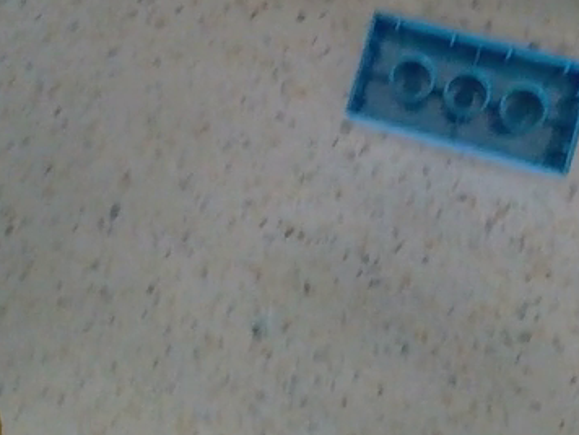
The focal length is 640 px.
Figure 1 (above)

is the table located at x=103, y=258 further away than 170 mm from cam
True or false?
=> True.
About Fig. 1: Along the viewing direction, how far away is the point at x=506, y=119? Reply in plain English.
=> The point at x=506, y=119 lies at roughly 175 mm from the camera.
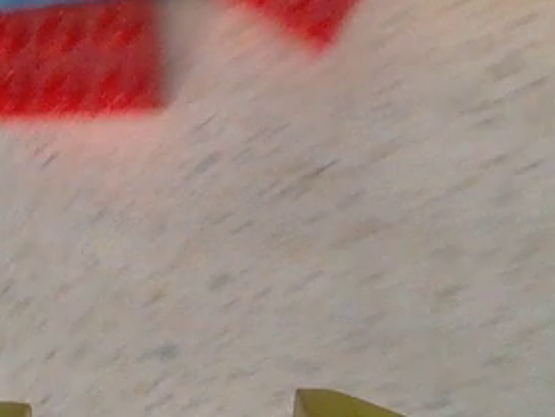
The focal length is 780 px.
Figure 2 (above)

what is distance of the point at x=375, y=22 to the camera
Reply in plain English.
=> Measured from the camera, the point at x=375, y=22 is 216 mm away.
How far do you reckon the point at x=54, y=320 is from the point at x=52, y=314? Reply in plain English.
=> The straight-line distance between the point at x=54, y=320 and the point at x=52, y=314 is 2 mm.
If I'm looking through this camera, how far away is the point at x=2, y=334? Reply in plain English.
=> Looking through the camera, the point at x=2, y=334 is about 235 mm away.
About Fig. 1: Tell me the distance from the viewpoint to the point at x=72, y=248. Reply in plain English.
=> The depth of the point at x=72, y=248 is 226 mm.
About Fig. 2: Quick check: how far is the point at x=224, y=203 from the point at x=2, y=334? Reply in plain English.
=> The point at x=2, y=334 lies at a distance from the point at x=224, y=203 of about 82 mm.
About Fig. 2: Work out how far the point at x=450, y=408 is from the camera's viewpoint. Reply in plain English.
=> The camera is separated from the point at x=450, y=408 by 229 mm.
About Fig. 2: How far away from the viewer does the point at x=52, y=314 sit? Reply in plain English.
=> Measured from the camera, the point at x=52, y=314 is 233 mm away.
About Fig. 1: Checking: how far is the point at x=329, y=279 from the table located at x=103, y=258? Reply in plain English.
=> The vector from the point at x=329, y=279 to the table located at x=103, y=258 has a length of 79 mm.
